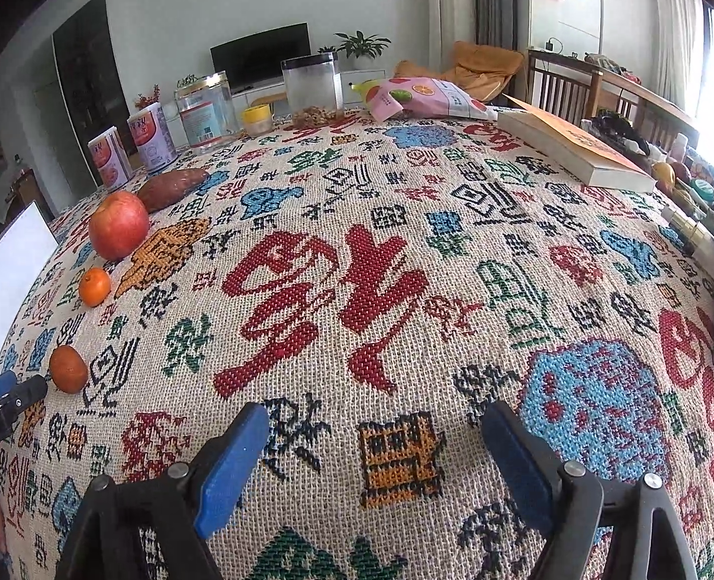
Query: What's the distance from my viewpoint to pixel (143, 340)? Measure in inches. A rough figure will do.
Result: Somewhere near 6 in.
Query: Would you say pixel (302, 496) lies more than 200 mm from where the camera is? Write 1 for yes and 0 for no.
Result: 0
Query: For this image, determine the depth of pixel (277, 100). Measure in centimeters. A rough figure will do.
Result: Roughly 208 cm from the viewpoint.
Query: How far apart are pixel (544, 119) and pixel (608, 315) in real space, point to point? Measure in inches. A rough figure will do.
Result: Estimated: 11 in.
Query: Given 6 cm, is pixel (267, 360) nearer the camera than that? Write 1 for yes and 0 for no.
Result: 0
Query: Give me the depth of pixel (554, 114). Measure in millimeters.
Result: Approximately 1468 mm.
